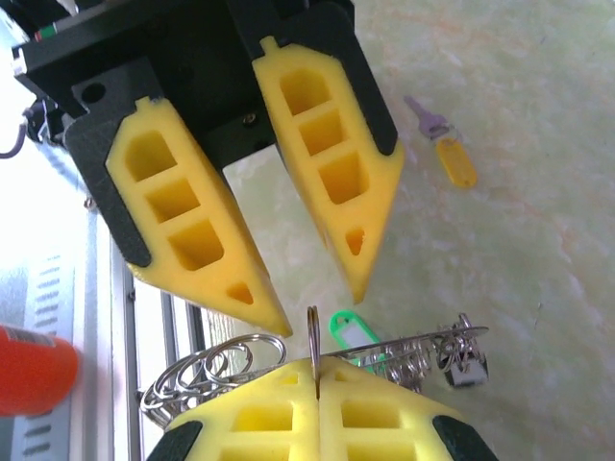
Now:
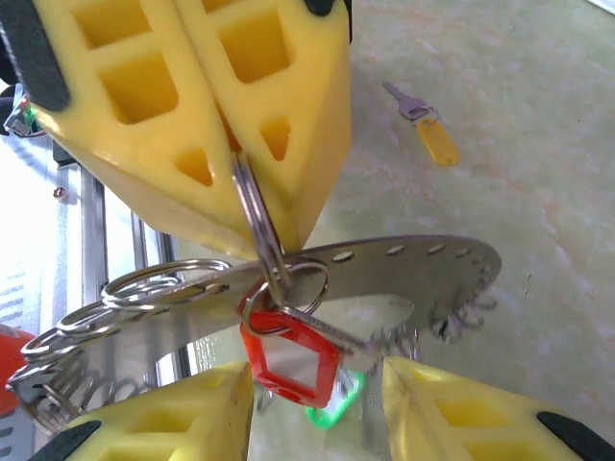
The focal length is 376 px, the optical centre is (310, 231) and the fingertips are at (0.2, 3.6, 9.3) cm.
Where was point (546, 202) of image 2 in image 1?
[563, 229]
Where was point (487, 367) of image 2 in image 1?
[493, 393]
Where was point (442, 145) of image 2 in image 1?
[461, 167]
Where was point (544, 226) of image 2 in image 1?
[559, 254]
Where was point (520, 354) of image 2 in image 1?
[526, 385]
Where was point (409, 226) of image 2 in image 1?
[423, 250]
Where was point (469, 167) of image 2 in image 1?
[487, 190]
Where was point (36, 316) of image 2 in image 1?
[70, 317]
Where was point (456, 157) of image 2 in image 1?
[475, 179]
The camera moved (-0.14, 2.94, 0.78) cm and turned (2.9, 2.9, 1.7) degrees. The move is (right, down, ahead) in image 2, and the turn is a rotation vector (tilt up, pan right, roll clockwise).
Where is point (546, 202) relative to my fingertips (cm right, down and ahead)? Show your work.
Same point in image 1: (563, 229)
Lens distortion: small
Without the rotation = (563, 229) rotated by (-2.9, -2.9, -1.7) degrees = (536, 241)
Parallax in y = 241 - 202 = 39 px
Pixels from centre = 241 - 231 = 10 px
Depth = (focal length * move down - pixels from centre * move ahead) / parallax = (376 * 2.94 - 10 * 0.78) / 39 = (1105.44 - 7.8) / 39 = 1097.64 / 39 = 28.1 cm
Right of the camera ≈ 17.9 cm
Down from the camera ≈ -2.2 cm
From the fingertips = (right, down, depth) - fingertips = (17.9, -2.2, 28.1) - (0.2, 3.6, 9.3) = (17.7, -5.8, 18.8) cm
Is that point where the fingertips would close? no
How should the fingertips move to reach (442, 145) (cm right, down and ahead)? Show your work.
Same point in image 1: (461, 167)
Lens distortion: small
Without the rotation = (461, 167) rotated by (-2.9, -2.9, -1.7) degrees = (437, 183)
Parallax in y = 183 - 145 = 38 px
Pixels from centre = 183 - 231 = -48 px
Depth = (focal length * move down - pixels from centre * move ahead) / parallax = (376 * 2.94 - (-48) * 0.78) / 38 = (1105.44 - (-37.44)) / 38 = 1142.88 / 38 = 30.1 cm
Right of the camera = (x - centre x) * depth / focal length = (442 - 310) * 30.1 / 376 = 10.6 cm
Down from the camera = (y - centre y) * depth / focal length = (145 - 231) * 30.1 / 376 = -6.9 cm
From the fingertips = (right, down, depth) - fingertips = (10.6, -6.9, 30.1) - (0.2, 3.6, 9.3) = (10.4, -10.5, 20.8) cm
Is that point where the fingertips would close? no
